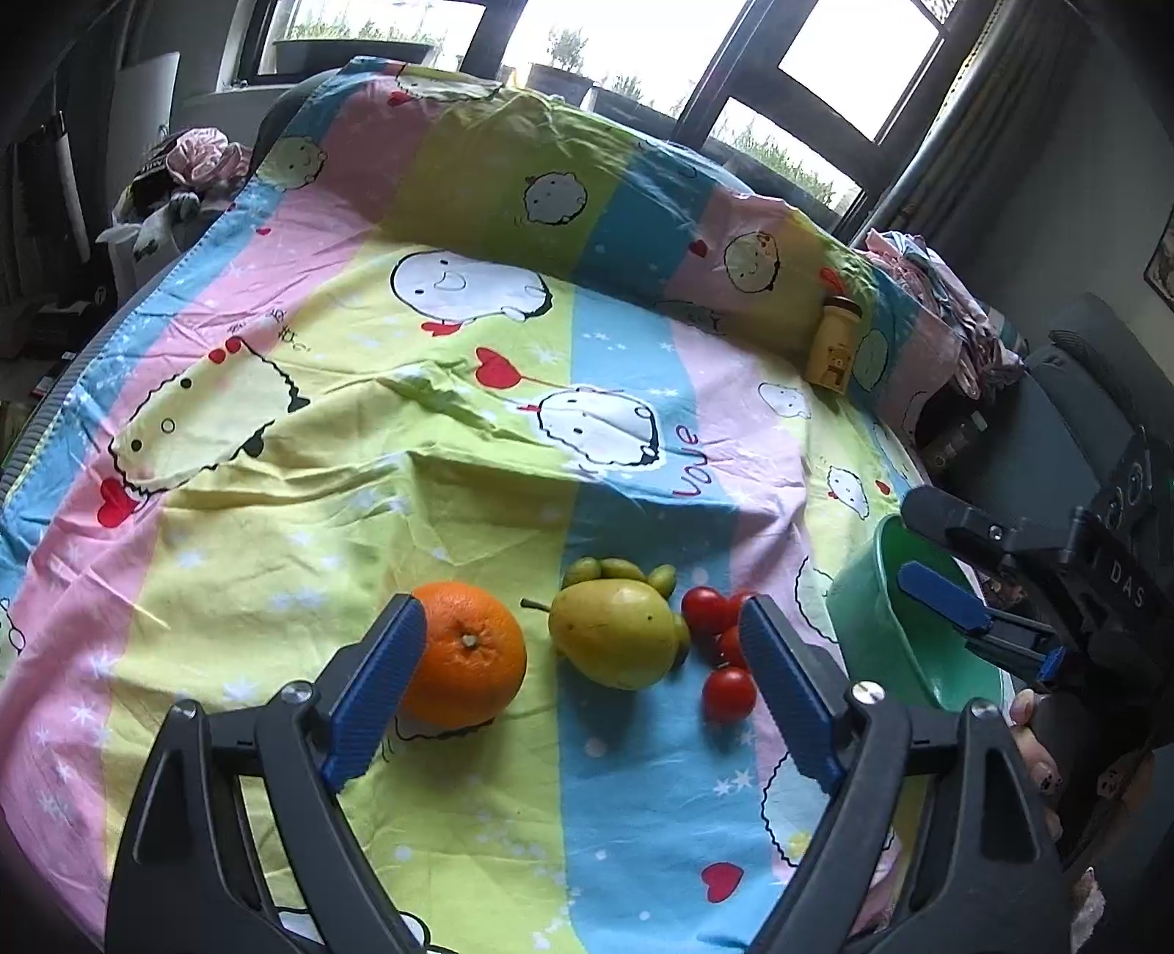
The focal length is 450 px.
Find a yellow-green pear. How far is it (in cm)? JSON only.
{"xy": [615, 633], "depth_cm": 19.2}
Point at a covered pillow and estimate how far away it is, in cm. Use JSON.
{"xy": [558, 184], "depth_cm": 45.6}
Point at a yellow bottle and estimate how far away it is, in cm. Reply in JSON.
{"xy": [831, 346], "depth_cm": 54.5}
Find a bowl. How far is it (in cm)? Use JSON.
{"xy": [881, 624], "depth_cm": 22.3}
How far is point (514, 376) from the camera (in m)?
0.342
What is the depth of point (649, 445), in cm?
34.2
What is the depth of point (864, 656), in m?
0.233
